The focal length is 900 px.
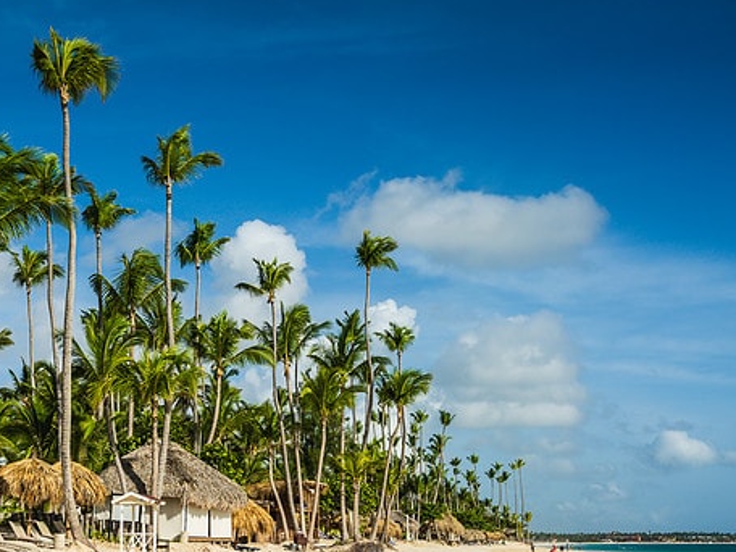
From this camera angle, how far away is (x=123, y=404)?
39.5 meters

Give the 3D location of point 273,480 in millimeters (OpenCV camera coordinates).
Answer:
(-4607, 9892, 42458)

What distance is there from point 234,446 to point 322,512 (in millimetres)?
7368

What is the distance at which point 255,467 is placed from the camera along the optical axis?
45.8m

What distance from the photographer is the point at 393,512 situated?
6281 centimetres

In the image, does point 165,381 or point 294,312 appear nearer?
point 165,381

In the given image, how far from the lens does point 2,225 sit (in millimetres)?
20391

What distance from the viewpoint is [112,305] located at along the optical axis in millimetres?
38559

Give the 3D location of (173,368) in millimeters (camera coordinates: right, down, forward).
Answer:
(-6147, 2939, 27712)

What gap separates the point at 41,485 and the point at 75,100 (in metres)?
11.2

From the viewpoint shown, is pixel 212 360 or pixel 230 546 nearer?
pixel 230 546

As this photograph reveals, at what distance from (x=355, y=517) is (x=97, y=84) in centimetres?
2670

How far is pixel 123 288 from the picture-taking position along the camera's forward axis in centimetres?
3776

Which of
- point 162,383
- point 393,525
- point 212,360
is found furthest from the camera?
point 393,525

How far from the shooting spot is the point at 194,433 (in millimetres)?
41571

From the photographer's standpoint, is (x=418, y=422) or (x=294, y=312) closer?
(x=294, y=312)

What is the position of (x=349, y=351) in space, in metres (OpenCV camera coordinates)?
(-1.02, 3.88, 45.49)

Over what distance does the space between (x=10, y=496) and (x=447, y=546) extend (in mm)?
47287

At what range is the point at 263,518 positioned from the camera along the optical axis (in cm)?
3633

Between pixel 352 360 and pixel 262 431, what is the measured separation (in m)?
5.70

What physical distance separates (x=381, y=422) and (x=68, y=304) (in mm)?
45522

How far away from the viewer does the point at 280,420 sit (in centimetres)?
3927

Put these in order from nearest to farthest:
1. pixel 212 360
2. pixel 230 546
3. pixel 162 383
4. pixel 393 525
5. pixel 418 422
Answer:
pixel 162 383, pixel 230 546, pixel 212 360, pixel 393 525, pixel 418 422
